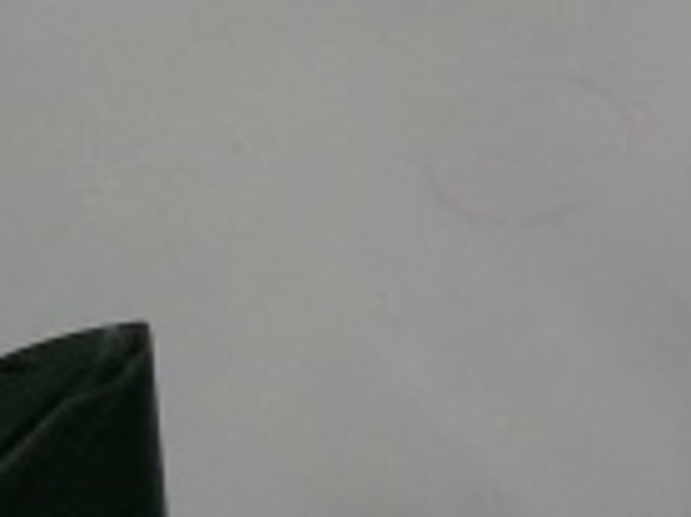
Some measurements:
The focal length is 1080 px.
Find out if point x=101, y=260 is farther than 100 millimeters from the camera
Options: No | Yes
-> Yes
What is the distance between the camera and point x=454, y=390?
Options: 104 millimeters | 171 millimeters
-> 171 millimeters
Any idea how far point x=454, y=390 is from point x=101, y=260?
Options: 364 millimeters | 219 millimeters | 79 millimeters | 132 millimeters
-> 79 millimeters
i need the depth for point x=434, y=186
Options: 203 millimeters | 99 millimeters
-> 203 millimeters
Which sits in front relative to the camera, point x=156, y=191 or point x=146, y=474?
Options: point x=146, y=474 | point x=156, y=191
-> point x=146, y=474
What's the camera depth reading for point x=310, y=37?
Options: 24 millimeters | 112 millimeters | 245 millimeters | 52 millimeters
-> 245 millimeters
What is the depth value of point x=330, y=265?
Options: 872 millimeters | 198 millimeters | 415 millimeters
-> 198 millimeters
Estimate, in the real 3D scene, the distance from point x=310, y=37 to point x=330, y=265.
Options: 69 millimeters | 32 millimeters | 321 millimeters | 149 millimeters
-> 69 millimeters
